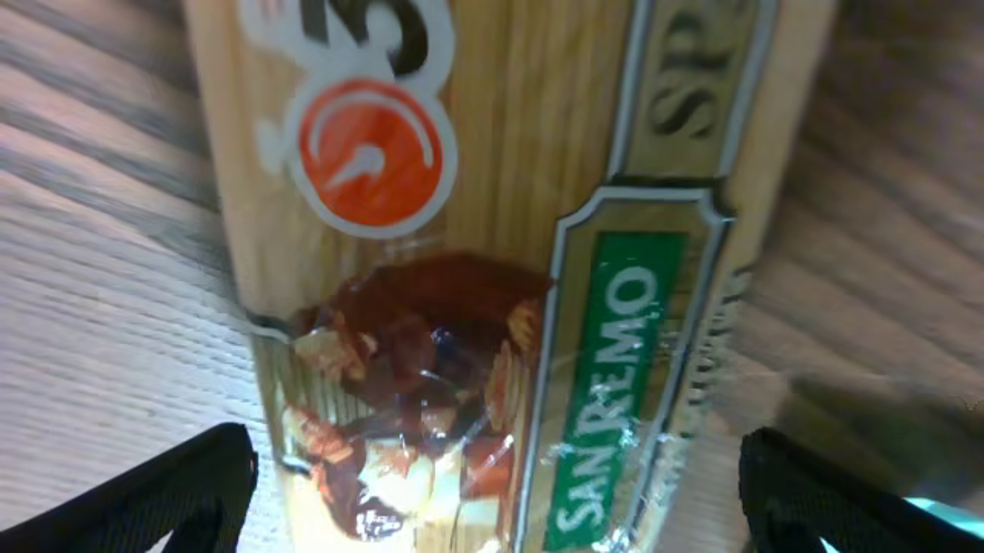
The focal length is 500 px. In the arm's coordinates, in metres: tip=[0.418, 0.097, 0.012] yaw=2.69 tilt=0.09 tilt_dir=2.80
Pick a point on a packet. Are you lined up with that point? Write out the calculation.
Packet: pixel (500, 160)
Spot straight below the gripper: (490, 453)
Error right in the picture ≈ 0.000 m
Error up in the picture ≈ 0.058 m
Picture right, in the arm's axes = (cos(yaw), sin(yaw)) = (cos(2.69), sin(2.69)) = (-0.900, 0.436)
Picture up, in the arm's axes = (-sin(yaw), cos(yaw)) = (-0.436, -0.900)
Move = error right · picture right + error up · picture up = 0.000 · (-0.900, 0.436) + 0.058 · (-0.436, -0.900) = (-0.025, -0.052) m
Target = tip + move = (0.418, 0.097) + (-0.025, -0.052) = (0.393, 0.045) m
Length of the move = √((-0.025)² + (-0.052)²) = 0.058 m
Lined up (within 0.02 m)? 0.058 ≥ 0.02, so no
